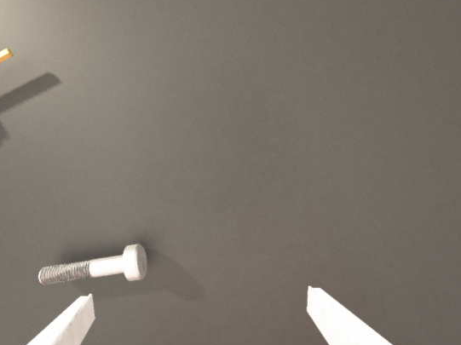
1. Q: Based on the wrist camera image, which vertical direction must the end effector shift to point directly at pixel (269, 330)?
down
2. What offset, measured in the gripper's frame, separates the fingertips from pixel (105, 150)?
2.5in to the left; 2.4in up; 2.8in forward
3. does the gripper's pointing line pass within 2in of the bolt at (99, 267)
nope
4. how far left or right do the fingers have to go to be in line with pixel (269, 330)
2.1in to the right
